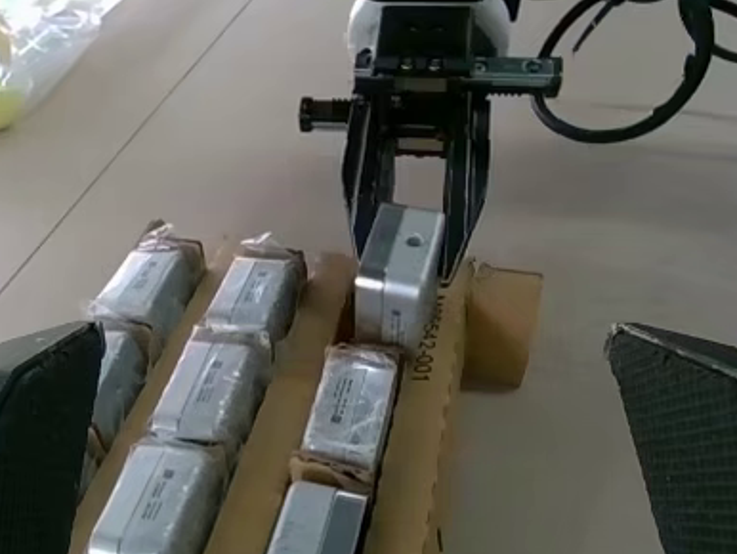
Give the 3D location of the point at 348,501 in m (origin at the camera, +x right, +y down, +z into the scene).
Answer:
(-0.006, 0.062, 0.207)

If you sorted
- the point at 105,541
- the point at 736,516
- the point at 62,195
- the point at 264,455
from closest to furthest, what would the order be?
1. the point at 736,516
2. the point at 105,541
3. the point at 264,455
4. the point at 62,195

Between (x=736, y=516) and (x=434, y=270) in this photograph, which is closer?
(x=736, y=516)

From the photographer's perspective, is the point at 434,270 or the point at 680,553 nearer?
the point at 680,553

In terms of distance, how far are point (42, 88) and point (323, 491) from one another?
0.374m

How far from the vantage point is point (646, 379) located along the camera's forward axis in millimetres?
95

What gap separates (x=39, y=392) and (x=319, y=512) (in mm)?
143

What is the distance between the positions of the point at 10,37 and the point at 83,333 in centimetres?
45.3

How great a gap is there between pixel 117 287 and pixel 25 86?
0.242 metres

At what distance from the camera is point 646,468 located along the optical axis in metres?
0.093

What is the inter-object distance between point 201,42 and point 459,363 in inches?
15.07

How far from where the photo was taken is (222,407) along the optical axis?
22.9 centimetres

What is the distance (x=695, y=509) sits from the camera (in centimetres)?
8.2

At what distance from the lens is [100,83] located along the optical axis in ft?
1.680

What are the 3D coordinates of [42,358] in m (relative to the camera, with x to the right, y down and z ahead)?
(-0.034, 0.009, 0.077)

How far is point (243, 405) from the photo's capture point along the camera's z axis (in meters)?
0.236

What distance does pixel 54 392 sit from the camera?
78mm

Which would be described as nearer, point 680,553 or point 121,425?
point 680,553

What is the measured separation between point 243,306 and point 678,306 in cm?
18.1

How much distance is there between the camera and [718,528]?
0.078 m

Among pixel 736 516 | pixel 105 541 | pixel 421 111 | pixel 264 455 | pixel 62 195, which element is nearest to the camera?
pixel 736 516

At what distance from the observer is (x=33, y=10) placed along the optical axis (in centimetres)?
50.5

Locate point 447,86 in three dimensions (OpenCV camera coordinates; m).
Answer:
(0.027, -0.067, 0.272)
